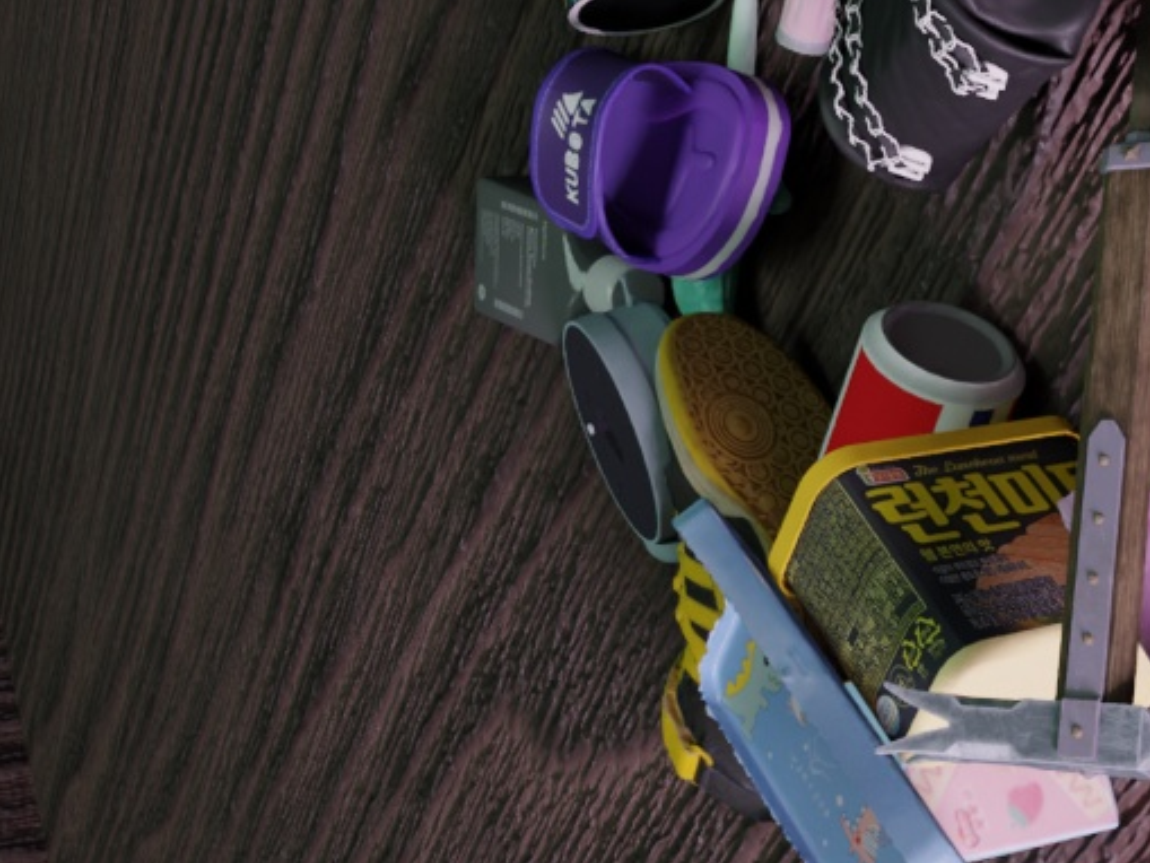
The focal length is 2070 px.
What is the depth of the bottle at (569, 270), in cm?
118.8
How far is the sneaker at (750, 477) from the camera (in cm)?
98.2
